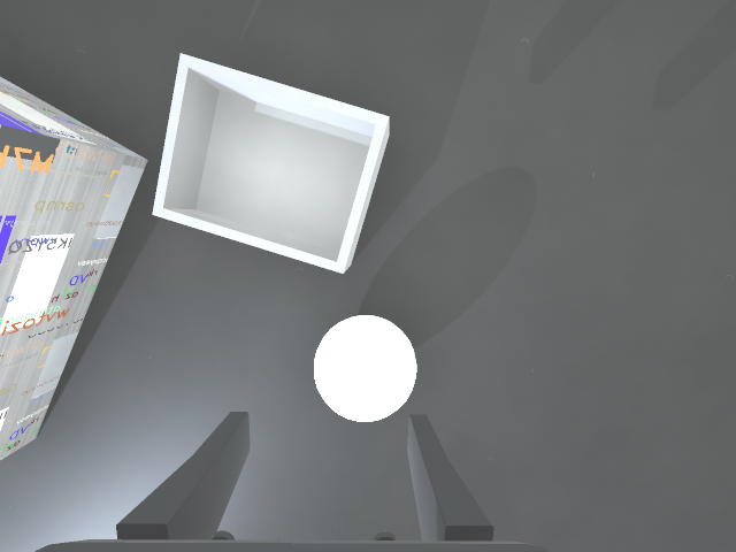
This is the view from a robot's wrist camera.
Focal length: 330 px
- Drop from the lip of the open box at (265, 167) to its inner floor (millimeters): 29 millimetres
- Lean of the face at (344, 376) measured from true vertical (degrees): 68 deg
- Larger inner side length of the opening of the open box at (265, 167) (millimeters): 94 millimetres
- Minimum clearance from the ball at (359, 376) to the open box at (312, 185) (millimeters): 26 millimetres
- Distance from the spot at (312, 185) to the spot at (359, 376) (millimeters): 110 millimetres
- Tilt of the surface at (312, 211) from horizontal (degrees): 0 deg
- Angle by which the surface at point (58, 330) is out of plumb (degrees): 0 deg
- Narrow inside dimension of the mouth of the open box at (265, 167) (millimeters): 69 millimetres
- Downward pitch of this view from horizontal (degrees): 79 deg
